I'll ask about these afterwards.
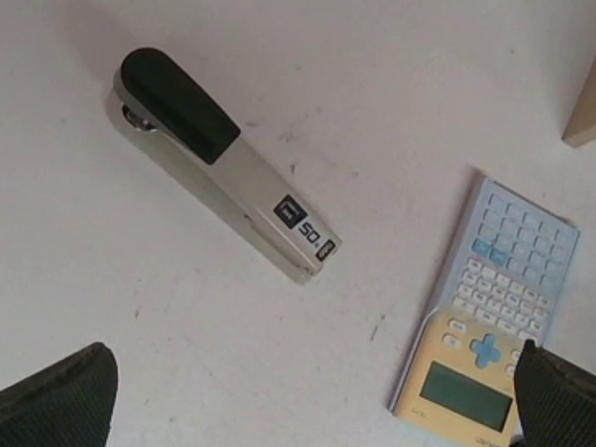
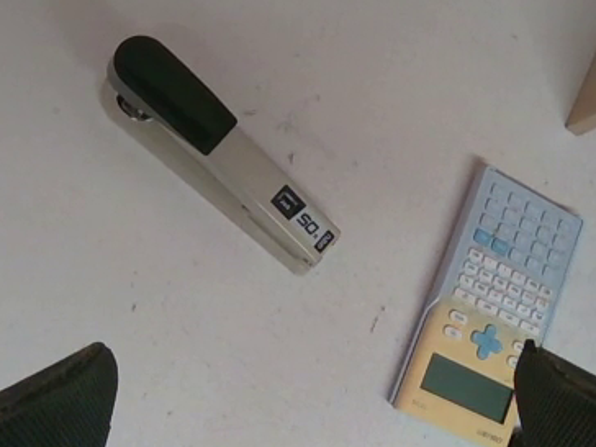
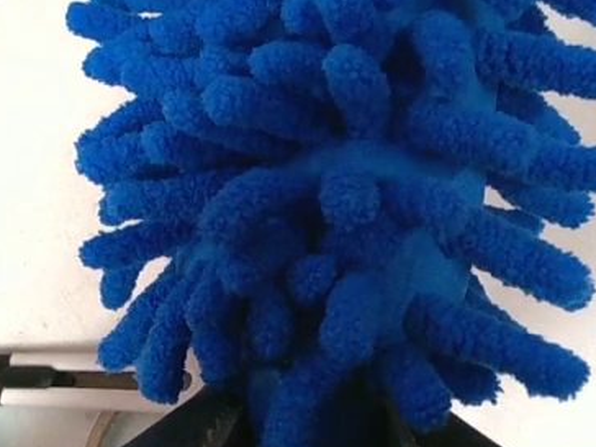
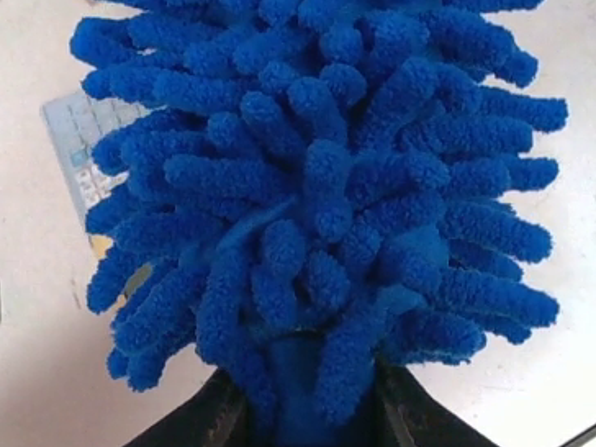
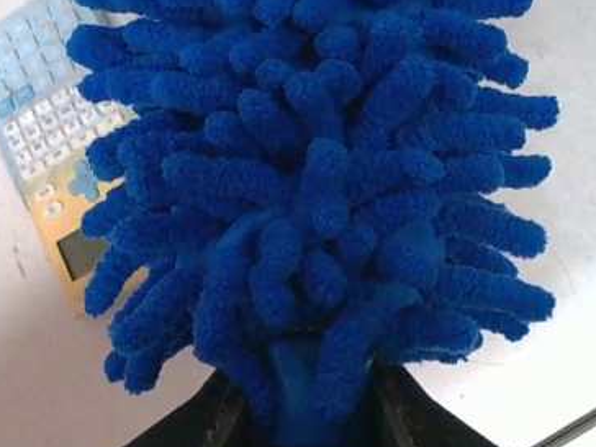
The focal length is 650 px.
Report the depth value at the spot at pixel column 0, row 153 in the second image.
About 34.5cm.
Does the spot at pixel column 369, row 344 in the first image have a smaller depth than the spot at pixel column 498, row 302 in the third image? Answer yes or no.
No.
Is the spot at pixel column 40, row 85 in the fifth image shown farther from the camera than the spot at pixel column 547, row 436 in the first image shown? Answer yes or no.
Yes.
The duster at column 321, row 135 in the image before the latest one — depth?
About 11.8cm.
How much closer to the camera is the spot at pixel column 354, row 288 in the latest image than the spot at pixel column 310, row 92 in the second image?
27.7cm.
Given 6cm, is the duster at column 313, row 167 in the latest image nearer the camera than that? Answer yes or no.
No.
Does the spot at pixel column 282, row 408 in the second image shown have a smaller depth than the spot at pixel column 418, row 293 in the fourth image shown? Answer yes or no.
No.
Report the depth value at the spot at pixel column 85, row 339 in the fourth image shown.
About 37.9cm.
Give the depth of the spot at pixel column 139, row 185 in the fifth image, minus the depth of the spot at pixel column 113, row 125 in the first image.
-24.1cm.
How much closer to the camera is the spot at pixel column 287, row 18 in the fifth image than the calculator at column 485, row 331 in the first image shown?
25.6cm.
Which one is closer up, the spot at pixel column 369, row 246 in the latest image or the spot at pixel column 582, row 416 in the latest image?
The spot at pixel column 369, row 246 in the latest image.
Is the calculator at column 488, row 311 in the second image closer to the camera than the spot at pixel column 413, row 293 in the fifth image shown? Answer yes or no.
No.
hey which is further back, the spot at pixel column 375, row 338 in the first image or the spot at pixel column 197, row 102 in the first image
The spot at pixel column 375, row 338 in the first image.
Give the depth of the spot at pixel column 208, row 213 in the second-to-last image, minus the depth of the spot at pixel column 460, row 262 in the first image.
-26.6cm.
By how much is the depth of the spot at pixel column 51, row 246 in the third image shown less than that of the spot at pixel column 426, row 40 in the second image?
6.1cm.
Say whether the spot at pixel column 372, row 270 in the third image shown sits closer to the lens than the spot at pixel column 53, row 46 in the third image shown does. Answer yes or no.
Yes.
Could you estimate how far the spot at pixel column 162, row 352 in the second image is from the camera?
About 34.7cm.
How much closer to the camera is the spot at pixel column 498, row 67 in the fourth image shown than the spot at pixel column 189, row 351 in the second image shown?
22.2cm.
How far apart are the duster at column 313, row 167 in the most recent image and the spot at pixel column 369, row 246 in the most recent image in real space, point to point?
About 1.7cm.
